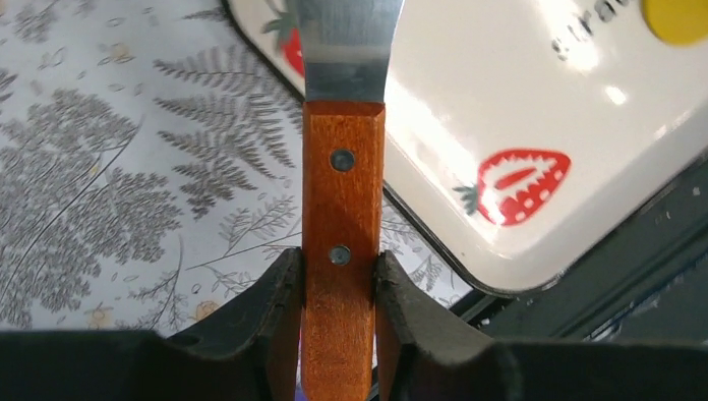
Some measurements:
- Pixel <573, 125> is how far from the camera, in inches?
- 10.1 in
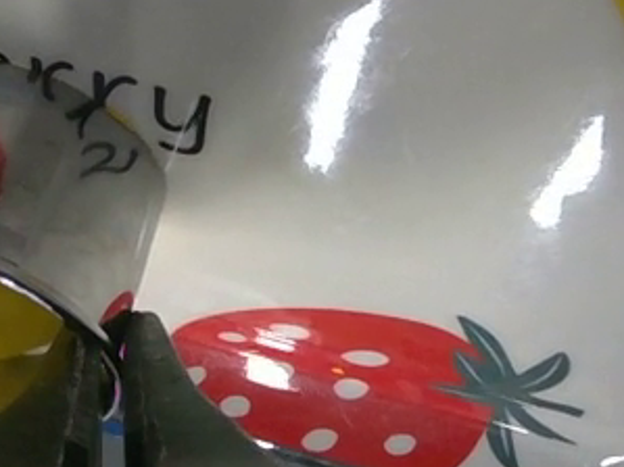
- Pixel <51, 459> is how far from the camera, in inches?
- 3.2 in
